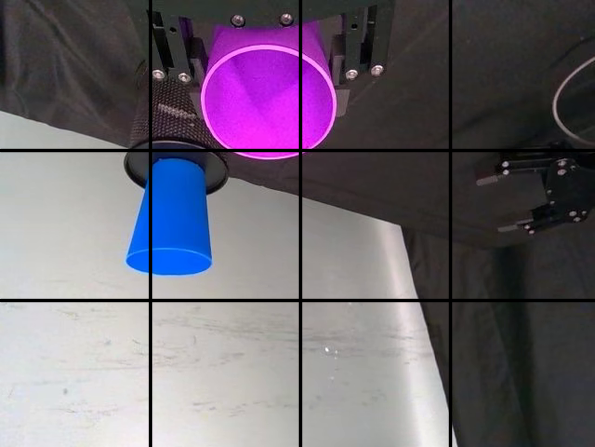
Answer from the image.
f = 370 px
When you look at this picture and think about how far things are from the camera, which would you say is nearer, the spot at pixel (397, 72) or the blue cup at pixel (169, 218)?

the blue cup at pixel (169, 218)

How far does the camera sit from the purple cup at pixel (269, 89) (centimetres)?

17.2 cm

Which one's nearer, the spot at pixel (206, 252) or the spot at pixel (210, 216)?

the spot at pixel (206, 252)

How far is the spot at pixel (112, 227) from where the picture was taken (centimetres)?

67.4 cm

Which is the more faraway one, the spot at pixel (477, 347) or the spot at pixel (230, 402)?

the spot at pixel (477, 347)

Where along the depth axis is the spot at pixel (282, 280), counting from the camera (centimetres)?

83.5 cm

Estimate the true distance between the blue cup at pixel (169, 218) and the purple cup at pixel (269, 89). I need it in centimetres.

13.5 cm

